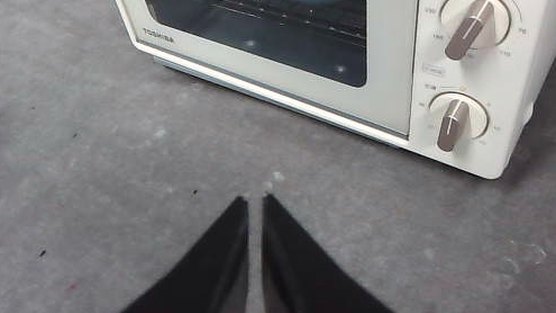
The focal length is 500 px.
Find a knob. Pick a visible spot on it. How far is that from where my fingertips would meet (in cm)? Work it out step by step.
Where the fingertips would meet: pixel (256, 211), depth ≈ 12.3 cm
Knob: pixel (476, 18), depth ≈ 25.8 cm
Ahead = object depth − fingertip depth = 25.8 − 12.3 = 13.5 cm
Right of the fingertips ≈ 11.2 cm
Down from the fingertips ≈ -6.6 cm
Straight-line distance = √(ahead² + right² + down²) = √(13.5² + 11.2² + (-6.6)²) = 18.7 cm
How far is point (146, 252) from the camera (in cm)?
37.4
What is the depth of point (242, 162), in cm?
42.5
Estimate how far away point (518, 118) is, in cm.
30.9
